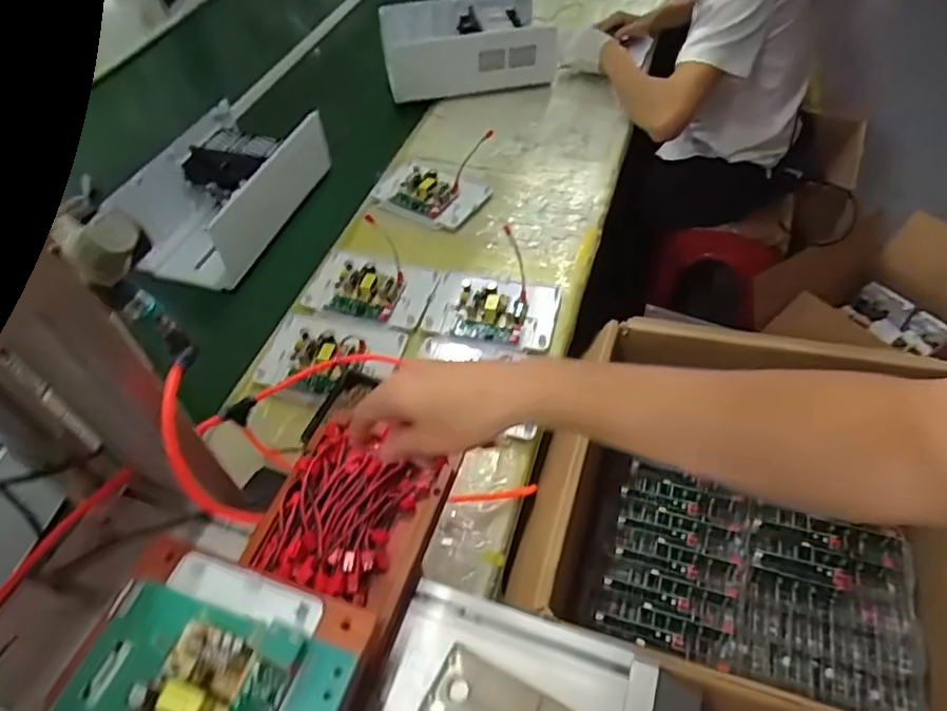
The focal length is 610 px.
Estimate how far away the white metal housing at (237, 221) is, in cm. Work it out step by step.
Opposite edges: (136, 268), (319, 114)
True size: about 41.6 cm
Size in the image = sqrt((319 - 136)^2 + (268 - 114)^2) = 239 px
Distance = focal length * true size / size in the image = 610 * 41.6 / 239 = 106.2 cm
